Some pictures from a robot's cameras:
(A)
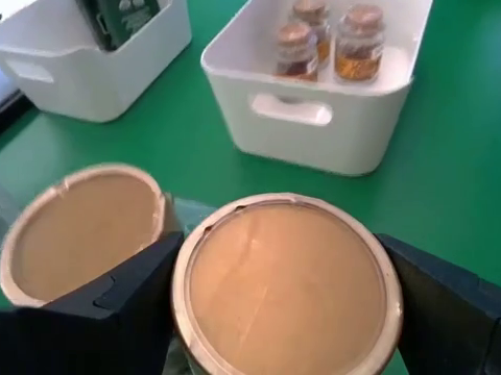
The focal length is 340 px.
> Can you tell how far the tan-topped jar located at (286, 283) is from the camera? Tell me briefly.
Approximately 3.3 inches.
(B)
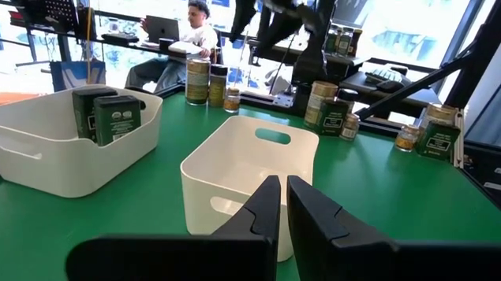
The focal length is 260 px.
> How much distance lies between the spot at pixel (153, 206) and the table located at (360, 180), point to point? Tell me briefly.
The distance is about 13.4 inches.
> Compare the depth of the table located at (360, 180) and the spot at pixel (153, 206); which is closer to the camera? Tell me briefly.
The spot at pixel (153, 206), it seems.
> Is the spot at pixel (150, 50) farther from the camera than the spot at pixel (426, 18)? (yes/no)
no
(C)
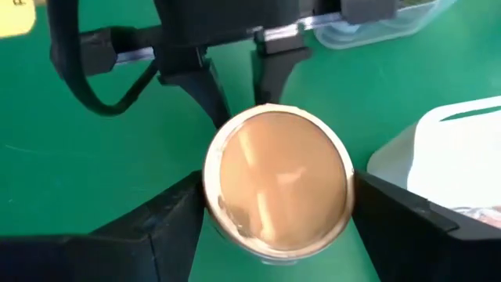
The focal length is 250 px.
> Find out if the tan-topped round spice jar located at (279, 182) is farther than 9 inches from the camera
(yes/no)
no
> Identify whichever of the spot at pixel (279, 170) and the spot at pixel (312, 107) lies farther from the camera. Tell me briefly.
The spot at pixel (312, 107).
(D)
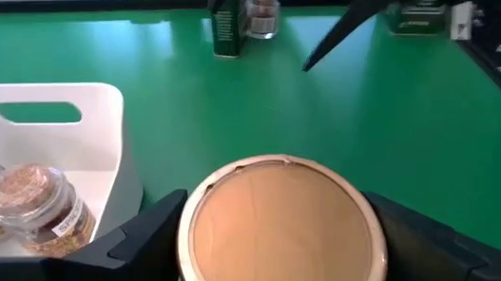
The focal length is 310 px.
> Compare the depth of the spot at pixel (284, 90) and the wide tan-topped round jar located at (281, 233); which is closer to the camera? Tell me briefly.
The wide tan-topped round jar located at (281, 233) is in front.
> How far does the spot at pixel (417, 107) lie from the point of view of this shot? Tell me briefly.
About 11.9 inches from the camera.
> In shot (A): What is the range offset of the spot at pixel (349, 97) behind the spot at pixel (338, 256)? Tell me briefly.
I'd say 4.2 inches.
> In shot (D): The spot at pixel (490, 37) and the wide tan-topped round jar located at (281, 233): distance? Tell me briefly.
About 23.4 inches.
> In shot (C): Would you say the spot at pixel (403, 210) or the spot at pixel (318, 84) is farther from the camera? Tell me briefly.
The spot at pixel (318, 84), by depth.
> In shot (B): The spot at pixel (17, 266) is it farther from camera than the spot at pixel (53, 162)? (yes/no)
no
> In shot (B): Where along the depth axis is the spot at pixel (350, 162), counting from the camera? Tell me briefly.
That's 19.8 inches.
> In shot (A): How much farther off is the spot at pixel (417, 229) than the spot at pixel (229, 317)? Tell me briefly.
Just about 5.7 inches.
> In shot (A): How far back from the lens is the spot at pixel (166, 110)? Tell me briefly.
Roughly 13.5 inches from the viewpoint.
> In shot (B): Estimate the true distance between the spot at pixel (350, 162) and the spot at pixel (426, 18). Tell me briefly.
My estimate is 120.7 inches.
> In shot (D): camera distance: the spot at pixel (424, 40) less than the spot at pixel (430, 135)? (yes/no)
no
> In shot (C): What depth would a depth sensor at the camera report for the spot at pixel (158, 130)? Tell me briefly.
Looks like 9.0 inches.
